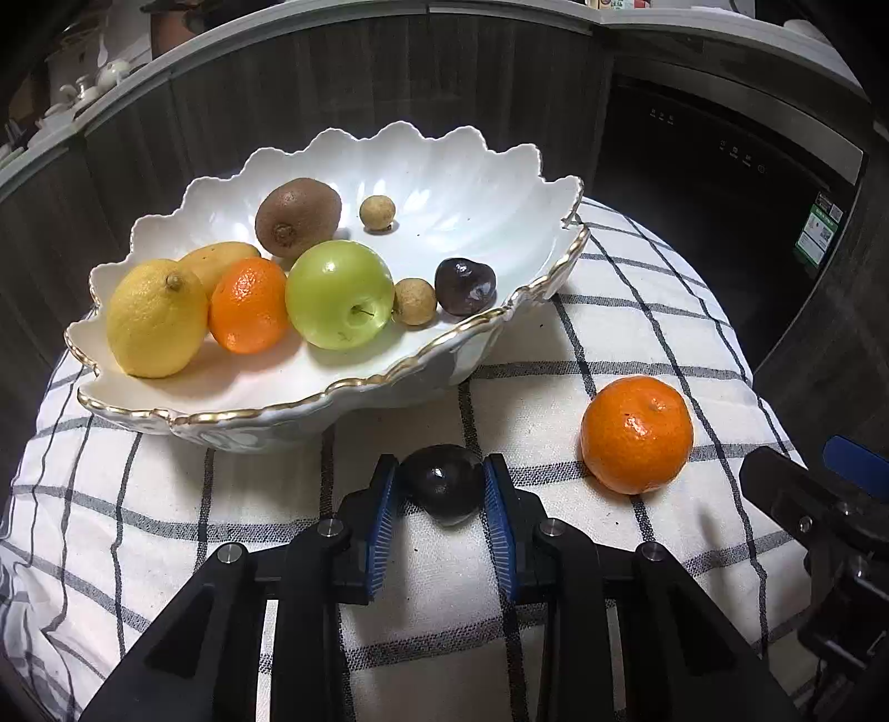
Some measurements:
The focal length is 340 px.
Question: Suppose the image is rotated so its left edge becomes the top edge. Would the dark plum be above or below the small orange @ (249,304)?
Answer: below

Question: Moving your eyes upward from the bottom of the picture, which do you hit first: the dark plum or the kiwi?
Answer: the dark plum

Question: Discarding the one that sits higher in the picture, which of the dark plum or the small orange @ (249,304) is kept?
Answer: the dark plum

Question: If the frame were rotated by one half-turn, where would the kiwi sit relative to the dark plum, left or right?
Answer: right

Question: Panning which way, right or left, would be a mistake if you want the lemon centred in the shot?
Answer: right

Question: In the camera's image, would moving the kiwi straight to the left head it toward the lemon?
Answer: yes

